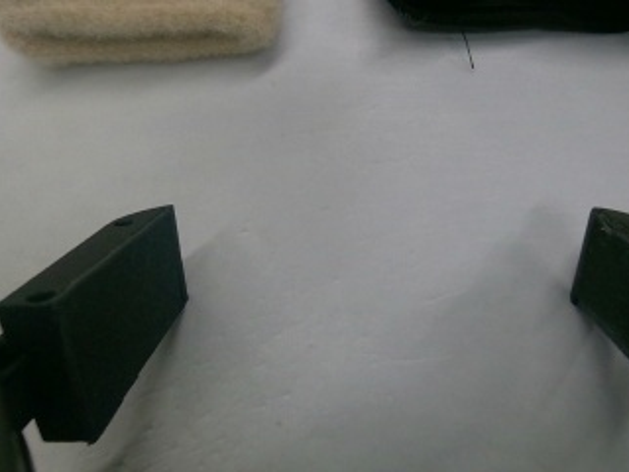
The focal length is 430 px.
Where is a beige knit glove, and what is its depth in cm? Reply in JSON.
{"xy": [63, 32], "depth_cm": 11.0}
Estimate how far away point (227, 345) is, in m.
0.093
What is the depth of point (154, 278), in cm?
7.8
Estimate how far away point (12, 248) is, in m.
0.101
